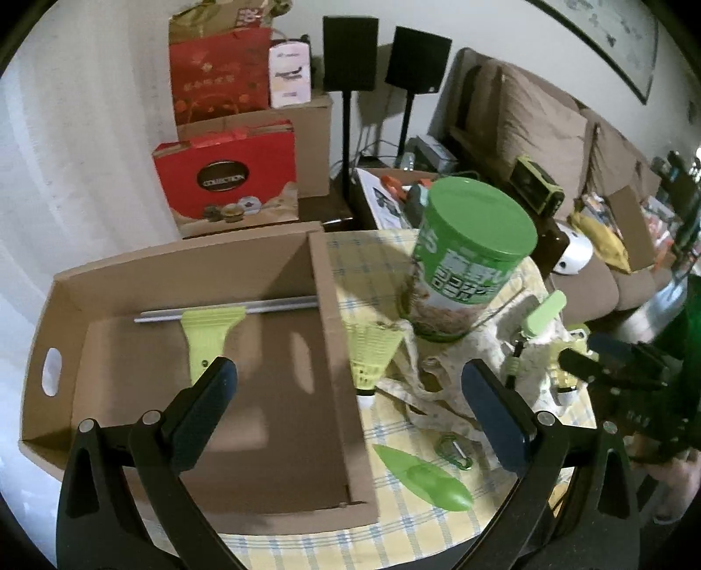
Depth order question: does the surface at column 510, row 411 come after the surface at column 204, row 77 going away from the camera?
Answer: no
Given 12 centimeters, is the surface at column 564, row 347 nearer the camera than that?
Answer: no
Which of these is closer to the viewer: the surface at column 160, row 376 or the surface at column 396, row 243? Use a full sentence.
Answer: Of the surface at column 160, row 376 and the surface at column 396, row 243, nearest the camera position is the surface at column 160, row 376.
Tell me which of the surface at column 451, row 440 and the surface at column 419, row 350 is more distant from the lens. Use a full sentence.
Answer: Ranking the surface at column 451, row 440 and the surface at column 419, row 350 by depth, the farther comes out as the surface at column 419, row 350.
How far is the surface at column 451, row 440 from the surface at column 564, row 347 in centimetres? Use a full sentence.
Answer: Between the surface at column 451, row 440 and the surface at column 564, row 347, the distance is 17.3 centimeters.
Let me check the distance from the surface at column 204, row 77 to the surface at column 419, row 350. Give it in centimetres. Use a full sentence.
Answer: Between the surface at column 204, row 77 and the surface at column 419, row 350, the distance is 64.6 centimeters.
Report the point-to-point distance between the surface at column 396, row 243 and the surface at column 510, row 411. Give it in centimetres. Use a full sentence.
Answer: The Euclidean distance from the surface at column 396, row 243 to the surface at column 510, row 411 measures 31.6 centimeters.
